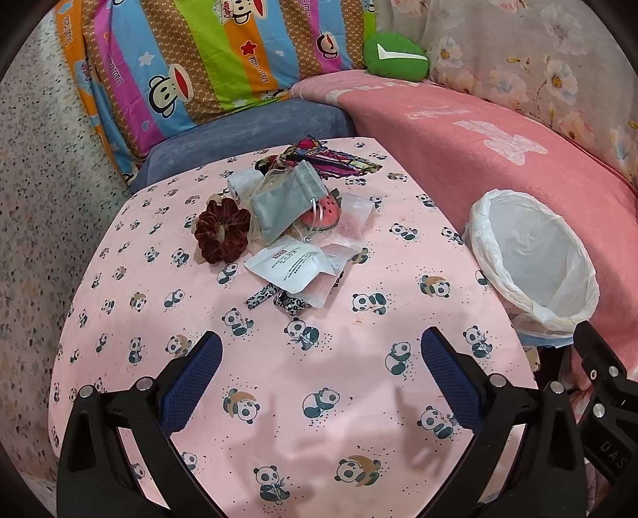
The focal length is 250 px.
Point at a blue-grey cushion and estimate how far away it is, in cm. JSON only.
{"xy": [282, 123], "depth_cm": 72.2}
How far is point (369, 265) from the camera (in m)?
0.277
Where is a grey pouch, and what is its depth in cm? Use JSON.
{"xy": [286, 193], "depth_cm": 29.4}
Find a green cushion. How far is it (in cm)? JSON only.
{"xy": [390, 54], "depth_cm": 89.5}
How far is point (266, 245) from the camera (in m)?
0.305
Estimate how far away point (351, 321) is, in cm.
23.4
